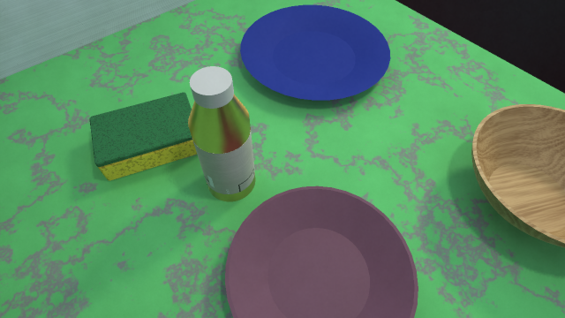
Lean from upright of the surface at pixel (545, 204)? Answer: 90 degrees.
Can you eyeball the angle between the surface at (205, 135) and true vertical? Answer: 23 degrees.
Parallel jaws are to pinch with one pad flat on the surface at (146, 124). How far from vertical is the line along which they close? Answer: 0 degrees.
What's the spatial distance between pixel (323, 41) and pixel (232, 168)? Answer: 10.8 in.
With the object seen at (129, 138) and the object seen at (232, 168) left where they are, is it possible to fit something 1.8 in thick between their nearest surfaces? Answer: No.
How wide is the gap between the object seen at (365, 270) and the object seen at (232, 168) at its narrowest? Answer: 1.0 in.
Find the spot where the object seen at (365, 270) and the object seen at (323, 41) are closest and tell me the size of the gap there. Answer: 4.6 in.
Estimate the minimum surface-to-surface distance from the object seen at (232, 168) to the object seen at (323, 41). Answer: 3.7 in.
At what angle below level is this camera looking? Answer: 55 degrees.
